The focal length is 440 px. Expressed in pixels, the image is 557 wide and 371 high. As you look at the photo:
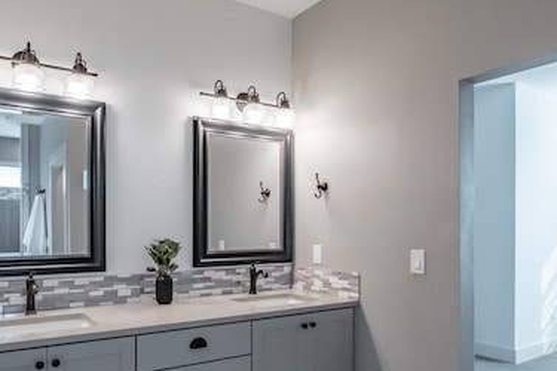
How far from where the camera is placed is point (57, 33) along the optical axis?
226 cm

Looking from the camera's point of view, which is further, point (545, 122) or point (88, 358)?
point (545, 122)

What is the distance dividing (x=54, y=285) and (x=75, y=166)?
0.63 m

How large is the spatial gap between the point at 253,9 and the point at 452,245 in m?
1.98

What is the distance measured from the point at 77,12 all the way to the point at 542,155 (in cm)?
452

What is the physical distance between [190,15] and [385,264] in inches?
74.4

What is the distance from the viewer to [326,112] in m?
2.97

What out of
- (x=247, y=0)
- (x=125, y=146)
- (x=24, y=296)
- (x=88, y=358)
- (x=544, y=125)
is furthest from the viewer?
(x=544, y=125)

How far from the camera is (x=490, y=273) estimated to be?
4595 mm

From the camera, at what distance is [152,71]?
2578 mm

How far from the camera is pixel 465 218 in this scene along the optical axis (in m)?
2.24

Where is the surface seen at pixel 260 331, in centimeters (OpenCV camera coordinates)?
(-10, 75, 223)

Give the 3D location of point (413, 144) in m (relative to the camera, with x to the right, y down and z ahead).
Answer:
(0.68, -0.20, 2.44)

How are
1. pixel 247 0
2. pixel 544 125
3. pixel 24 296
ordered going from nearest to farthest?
pixel 24 296 < pixel 247 0 < pixel 544 125

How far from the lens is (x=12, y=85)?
6.77 ft

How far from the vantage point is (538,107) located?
491 centimetres

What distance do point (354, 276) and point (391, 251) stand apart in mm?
310

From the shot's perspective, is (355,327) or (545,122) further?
(545,122)

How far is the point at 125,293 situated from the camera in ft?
7.67

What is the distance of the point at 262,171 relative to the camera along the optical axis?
3.03 meters

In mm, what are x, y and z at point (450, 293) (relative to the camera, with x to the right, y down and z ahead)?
(801, 519, 2218)

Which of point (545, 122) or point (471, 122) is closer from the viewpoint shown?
point (471, 122)

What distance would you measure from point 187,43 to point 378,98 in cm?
118
